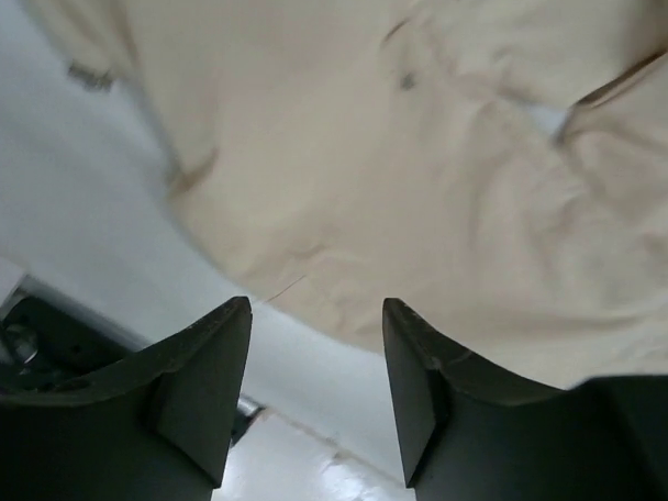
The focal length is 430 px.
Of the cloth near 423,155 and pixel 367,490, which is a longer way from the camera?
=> pixel 367,490
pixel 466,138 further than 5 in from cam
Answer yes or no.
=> yes
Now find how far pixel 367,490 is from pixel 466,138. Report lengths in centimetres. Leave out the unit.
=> 33.6
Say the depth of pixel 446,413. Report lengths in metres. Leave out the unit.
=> 0.074
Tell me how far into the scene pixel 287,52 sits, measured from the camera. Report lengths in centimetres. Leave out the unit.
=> 27.4
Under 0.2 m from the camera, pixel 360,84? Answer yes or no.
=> no
